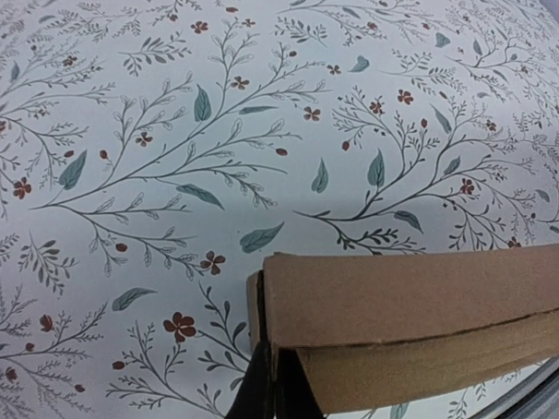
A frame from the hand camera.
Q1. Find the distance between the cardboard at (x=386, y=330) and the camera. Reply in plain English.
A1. 3.1in, roughly.

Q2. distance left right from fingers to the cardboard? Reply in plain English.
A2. About 1.2in right.

